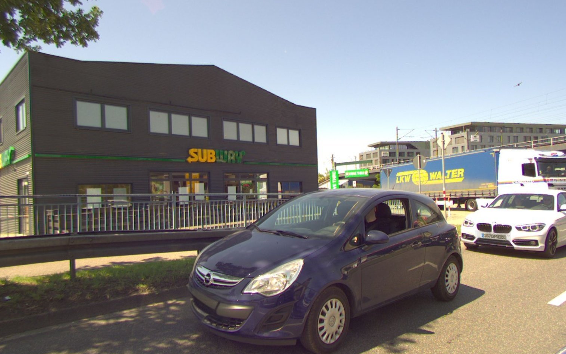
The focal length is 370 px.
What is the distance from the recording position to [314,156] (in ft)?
86.3

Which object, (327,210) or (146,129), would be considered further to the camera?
(146,129)

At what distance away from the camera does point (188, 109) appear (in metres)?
18.8

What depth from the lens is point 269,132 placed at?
75.7 feet

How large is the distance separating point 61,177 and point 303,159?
15297mm

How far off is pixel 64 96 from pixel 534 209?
16071 millimetres

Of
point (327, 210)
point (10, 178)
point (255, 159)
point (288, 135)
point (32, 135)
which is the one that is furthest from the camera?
point (288, 135)

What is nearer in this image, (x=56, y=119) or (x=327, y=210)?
(x=327, y=210)

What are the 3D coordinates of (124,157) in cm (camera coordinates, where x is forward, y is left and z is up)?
(1609, 708, 86)

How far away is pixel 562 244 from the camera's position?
8.72 meters

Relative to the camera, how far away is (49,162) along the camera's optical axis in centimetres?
1391

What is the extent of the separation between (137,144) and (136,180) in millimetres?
1619

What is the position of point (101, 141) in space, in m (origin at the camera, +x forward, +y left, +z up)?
(15.48, 7.83, 1.50)

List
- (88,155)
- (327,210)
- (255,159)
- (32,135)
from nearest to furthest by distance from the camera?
(327,210), (32,135), (88,155), (255,159)

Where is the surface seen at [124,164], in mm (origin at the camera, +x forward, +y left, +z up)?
(16123, 7098, 537)

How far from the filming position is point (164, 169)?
696 inches

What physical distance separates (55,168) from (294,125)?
14945 mm

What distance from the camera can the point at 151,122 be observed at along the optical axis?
57.0 feet

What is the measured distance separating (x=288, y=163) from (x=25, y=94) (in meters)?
14.8

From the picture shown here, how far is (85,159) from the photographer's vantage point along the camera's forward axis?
49.0ft

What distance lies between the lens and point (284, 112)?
24.2 m

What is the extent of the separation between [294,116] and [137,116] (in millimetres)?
11196

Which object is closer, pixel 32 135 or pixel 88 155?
pixel 32 135
